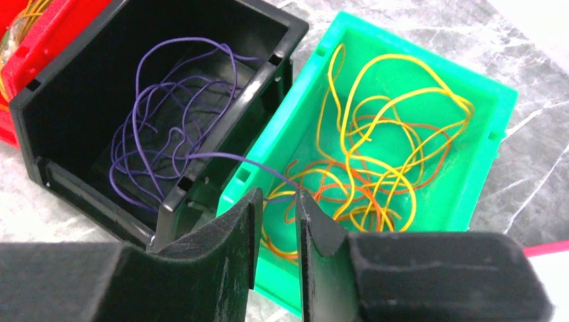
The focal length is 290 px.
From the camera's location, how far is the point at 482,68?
0.267 m

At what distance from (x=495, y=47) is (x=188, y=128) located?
0.293 metres

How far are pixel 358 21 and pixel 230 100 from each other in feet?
0.365

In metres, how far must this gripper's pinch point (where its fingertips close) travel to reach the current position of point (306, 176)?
0.083

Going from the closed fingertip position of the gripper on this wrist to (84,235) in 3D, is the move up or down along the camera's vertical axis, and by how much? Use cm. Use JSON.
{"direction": "down", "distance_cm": 4.0}

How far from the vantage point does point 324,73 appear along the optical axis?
18.5 cm

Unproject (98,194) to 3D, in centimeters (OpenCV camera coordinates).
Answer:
(-12.2, 2.2, 18.5)

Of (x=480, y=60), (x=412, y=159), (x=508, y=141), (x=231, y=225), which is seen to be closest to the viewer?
(x=231, y=225)

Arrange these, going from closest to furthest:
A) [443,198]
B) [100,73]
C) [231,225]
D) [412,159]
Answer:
[231,225], [443,198], [100,73], [412,159]

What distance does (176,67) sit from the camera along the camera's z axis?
25.4 centimetres

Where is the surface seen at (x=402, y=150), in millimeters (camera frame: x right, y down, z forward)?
(93, -7, 239)

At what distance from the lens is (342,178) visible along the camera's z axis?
230mm

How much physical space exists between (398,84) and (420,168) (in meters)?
0.067

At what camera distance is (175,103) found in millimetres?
250

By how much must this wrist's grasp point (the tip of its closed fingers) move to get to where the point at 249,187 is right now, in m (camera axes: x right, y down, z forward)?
(-0.016, -0.003, 0.011)

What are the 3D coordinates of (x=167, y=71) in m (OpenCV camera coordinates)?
(-0.108, -0.078, 0.255)

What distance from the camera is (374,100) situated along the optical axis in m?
0.228

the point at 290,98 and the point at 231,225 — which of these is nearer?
the point at 231,225

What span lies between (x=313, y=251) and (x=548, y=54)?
1.096ft

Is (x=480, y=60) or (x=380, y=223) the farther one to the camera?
(x=480, y=60)

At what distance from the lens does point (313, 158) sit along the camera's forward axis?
23.5 cm

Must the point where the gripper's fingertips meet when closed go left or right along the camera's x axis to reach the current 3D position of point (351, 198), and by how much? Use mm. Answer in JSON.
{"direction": "right", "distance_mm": 47}

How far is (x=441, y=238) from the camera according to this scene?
0.034m

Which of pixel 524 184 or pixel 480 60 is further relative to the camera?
pixel 480 60

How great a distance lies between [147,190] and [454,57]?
294 millimetres

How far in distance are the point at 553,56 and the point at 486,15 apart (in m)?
0.072

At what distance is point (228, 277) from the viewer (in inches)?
2.90
